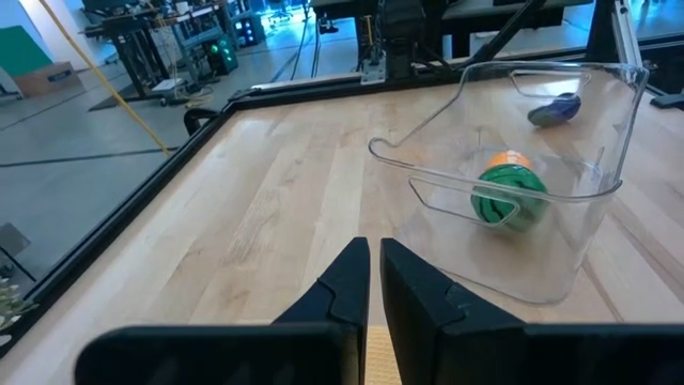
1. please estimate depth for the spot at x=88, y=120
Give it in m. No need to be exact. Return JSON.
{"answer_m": 3.80}
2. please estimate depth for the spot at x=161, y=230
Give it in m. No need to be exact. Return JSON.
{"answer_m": 0.42}
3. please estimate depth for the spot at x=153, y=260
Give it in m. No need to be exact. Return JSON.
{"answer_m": 0.38}
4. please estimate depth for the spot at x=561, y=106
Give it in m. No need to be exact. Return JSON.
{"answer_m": 0.47}
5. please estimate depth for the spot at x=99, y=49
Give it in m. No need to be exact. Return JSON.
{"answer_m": 4.41}
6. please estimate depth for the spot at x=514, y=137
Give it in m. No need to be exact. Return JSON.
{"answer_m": 0.47}
